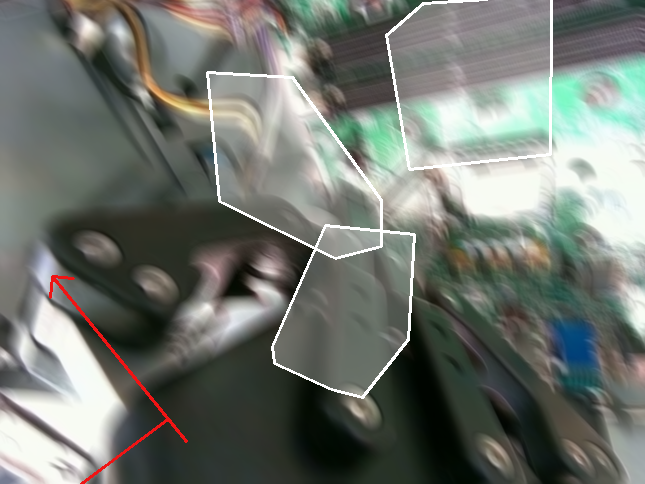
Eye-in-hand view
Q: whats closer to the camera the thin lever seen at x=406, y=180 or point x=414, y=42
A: Point x=414, y=42 is closest.
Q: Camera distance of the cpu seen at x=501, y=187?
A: Somewhere near 18.7 centimetres.
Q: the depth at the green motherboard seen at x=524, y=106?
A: It's about 16.8 centimetres away.
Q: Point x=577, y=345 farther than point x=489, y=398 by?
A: Something like 12.7 centimetres.
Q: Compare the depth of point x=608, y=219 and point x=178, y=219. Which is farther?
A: Point x=608, y=219 is the more distant one.
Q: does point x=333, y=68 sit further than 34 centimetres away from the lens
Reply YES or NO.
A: NO.
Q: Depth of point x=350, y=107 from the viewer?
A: 18.4 centimetres from the camera.
